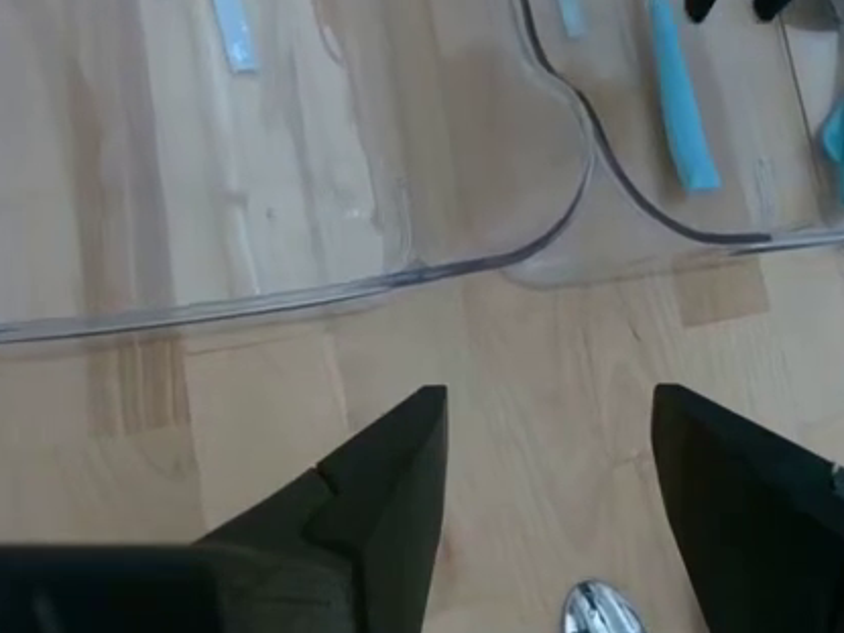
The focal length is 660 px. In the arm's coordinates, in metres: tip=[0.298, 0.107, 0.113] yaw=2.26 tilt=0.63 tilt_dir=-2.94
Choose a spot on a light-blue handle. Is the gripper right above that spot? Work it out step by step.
Light-blue handle: at (682, 121)
Where the gripper would land: (403, 414)
Gap right in the image ≈ 0.118 m
Gap up in the image ≈ 0.124 m
Image right, in the arm's axes = (cos(yaw), sin(yaw)) = (cos(2.26), sin(2.26)) = (-0.636, 0.772)
Image up, in the arm's axes = (-sin(yaw), cos(yaw)) = (-0.772, -0.636)
Move = gap right × image right + gap up × image up = 0.118 × (-0.636, 0.772) + 0.124 × (-0.772, -0.636) = (-0.171, 0.012) m
Target = tip + move = (0.298, 0.107) + (-0.171, 0.012) = (0.127, 0.119) m
Length of the move = √((-0.171)² + 0.012²) = 0.171 m
Lined up (within 0.02 m)? 0.171 ≥ 0.02, so no
